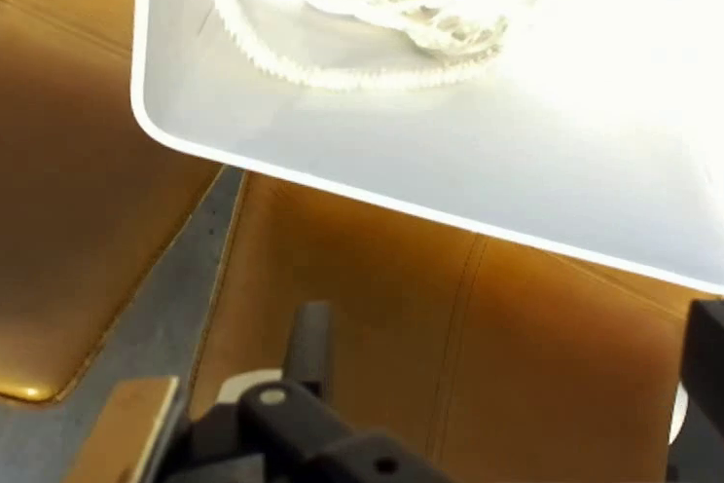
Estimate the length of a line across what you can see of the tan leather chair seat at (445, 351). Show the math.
Actual size ≈ 36.7 cm
Opposite edges: (216, 292), (671, 410)
Size in the image = sqrt((671 - 216)^2 + (410 - 292)^2) = 470 px
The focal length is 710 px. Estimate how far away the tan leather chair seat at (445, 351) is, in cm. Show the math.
Depth = focal length * actual size / size in the image = 710 * 36.7 / 470 = 55.4 cm
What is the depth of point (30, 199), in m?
0.45
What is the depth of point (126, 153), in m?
0.48
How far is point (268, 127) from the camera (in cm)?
39.9
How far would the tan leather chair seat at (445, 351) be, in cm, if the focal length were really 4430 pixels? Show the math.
Depth = focal length * actual size / size in the image = 4430 * 36.7 / 470 = 345.9 cm
